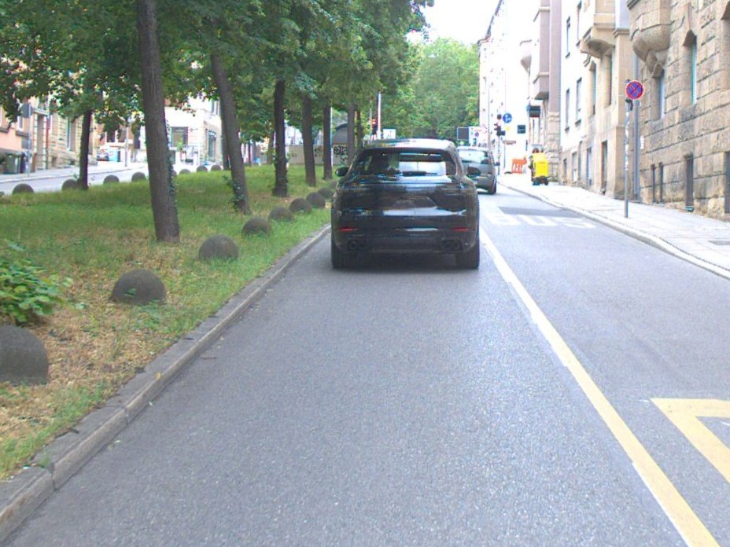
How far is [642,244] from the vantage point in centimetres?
2170

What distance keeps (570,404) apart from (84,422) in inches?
121

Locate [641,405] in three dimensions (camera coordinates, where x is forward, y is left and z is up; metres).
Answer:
(8.15, -1.78, -0.81)

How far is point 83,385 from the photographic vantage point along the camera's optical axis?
8154 mm

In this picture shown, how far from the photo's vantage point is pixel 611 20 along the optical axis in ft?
139

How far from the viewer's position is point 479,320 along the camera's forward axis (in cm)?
1207

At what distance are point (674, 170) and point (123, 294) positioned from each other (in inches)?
892

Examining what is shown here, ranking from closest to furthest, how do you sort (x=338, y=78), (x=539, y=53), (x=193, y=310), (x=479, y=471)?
(x=479, y=471) < (x=193, y=310) < (x=338, y=78) < (x=539, y=53)

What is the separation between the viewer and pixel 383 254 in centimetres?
1631

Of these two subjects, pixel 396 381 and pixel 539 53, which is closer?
pixel 396 381

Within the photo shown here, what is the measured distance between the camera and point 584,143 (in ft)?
162

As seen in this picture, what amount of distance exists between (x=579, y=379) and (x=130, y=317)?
406 centimetres

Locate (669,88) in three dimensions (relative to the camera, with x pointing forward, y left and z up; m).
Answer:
(32.33, -7.91, 4.56)

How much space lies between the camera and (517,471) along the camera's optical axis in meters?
6.47

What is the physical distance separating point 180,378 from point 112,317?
8.19 feet

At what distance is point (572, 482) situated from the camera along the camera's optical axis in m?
6.25

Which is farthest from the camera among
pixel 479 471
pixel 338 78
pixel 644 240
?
pixel 338 78

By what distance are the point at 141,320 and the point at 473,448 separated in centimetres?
414

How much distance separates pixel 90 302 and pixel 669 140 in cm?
2393

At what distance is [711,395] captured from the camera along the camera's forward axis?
851cm

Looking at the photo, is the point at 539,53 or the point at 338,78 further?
the point at 539,53

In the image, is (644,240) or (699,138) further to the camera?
(699,138)

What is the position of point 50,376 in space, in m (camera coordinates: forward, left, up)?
(7.68, 1.84, -0.57)
